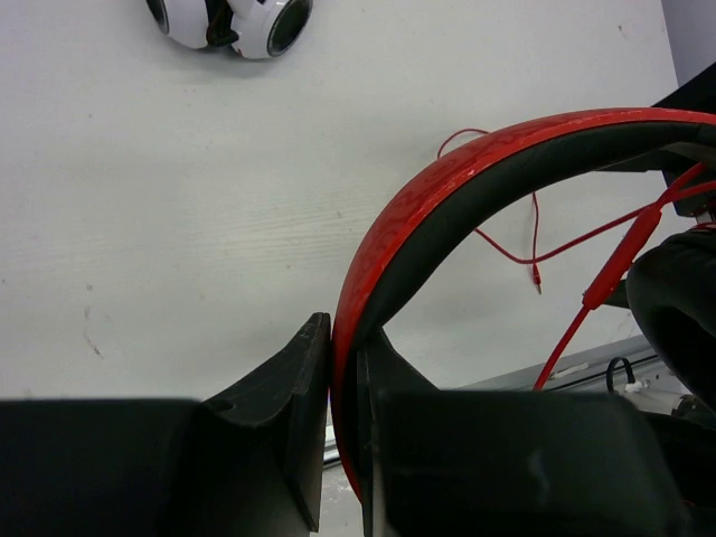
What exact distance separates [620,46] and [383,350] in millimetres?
739

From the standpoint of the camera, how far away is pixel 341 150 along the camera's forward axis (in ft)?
1.530

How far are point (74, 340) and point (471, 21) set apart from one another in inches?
22.11

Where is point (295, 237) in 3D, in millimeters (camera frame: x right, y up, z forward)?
(-66, 37, 441)

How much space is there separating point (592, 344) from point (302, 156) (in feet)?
1.425

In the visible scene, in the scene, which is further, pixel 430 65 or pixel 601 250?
pixel 601 250

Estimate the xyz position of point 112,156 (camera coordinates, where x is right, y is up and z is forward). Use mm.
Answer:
(-223, 106, 389)

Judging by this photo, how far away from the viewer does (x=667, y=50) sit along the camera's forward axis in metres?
0.672

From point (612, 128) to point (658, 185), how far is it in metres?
0.658

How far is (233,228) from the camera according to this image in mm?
420

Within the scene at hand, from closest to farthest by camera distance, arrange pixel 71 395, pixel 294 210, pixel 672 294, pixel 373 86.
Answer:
pixel 672 294, pixel 71 395, pixel 294 210, pixel 373 86

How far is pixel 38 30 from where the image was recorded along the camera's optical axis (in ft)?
1.238

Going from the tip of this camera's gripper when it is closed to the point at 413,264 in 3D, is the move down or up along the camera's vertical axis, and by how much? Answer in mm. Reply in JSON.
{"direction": "up", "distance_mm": 19}

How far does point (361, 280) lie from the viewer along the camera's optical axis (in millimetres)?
110

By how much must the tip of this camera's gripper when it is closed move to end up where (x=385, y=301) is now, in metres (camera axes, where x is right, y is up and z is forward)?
(0.012, 0.010, -0.041)

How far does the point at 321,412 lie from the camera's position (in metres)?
0.110

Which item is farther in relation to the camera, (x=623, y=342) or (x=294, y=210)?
(x=623, y=342)

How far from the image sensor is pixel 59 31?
0.383m

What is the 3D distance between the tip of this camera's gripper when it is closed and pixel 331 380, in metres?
0.036

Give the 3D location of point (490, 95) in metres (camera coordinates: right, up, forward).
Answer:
(0.161, 0.223, 0.542)

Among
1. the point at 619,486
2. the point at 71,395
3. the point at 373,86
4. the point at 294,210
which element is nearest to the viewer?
the point at 619,486

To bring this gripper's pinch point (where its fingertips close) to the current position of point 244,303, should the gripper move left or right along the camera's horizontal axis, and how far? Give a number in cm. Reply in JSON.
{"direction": "left", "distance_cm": 10.6}

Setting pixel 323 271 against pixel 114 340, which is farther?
pixel 323 271

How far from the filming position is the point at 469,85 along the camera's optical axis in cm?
53.3

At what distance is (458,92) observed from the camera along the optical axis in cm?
52.6

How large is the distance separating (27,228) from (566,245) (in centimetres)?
57.4

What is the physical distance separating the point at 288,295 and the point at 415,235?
1.118ft
